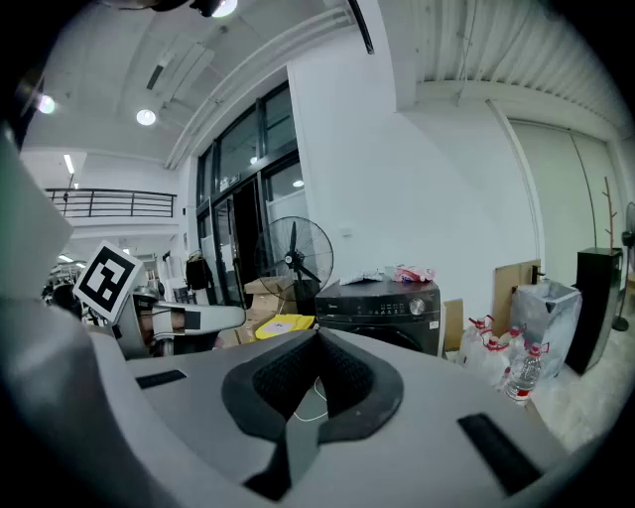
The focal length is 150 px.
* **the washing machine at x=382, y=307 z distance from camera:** 0.59 m
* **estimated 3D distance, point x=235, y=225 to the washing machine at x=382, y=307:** 2.78 m
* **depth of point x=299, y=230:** 1.34 m
